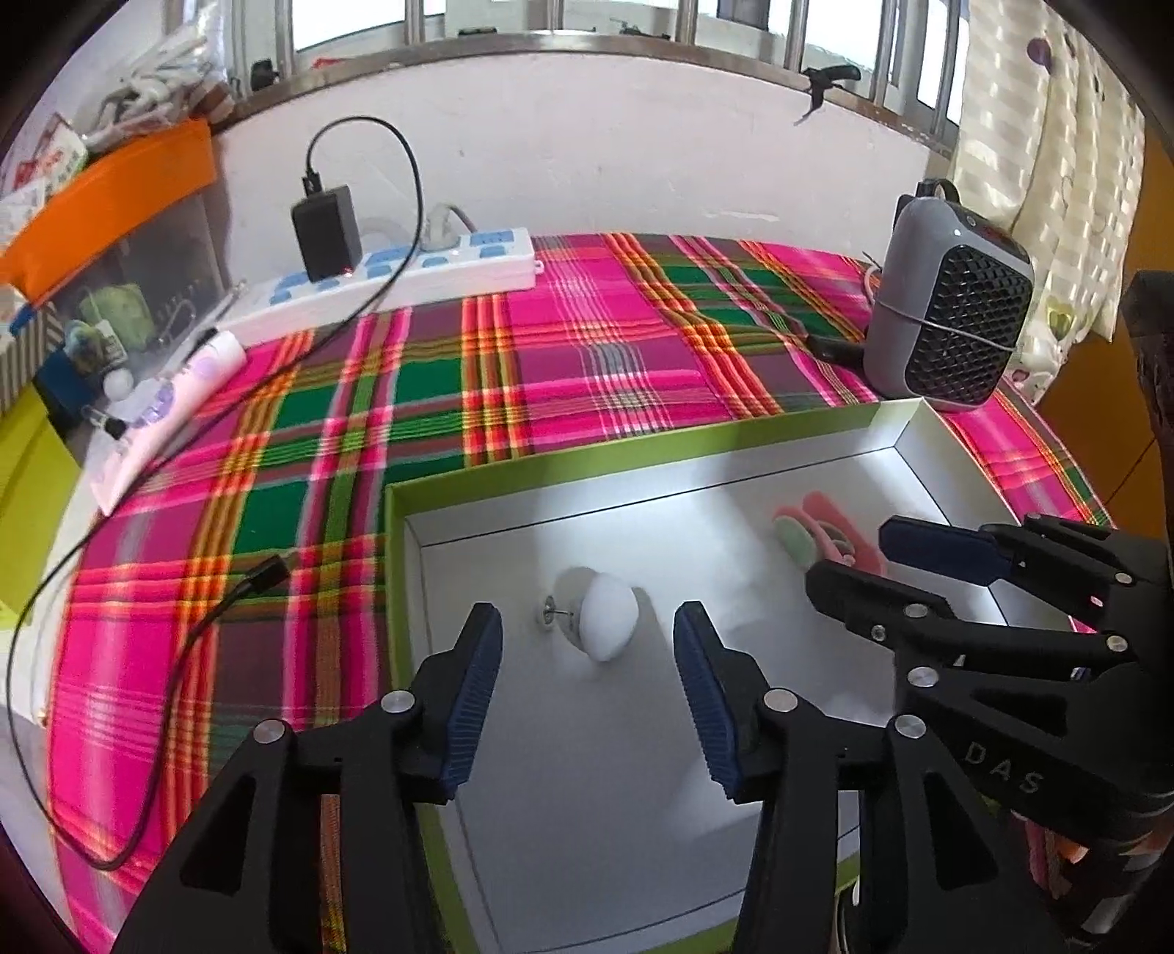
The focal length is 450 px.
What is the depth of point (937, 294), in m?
0.164
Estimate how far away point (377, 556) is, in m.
0.154
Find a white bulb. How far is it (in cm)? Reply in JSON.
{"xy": [609, 610], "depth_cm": 12.3}
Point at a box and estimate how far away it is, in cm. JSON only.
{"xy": [588, 833], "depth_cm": 10.1}
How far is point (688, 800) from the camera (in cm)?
10.6
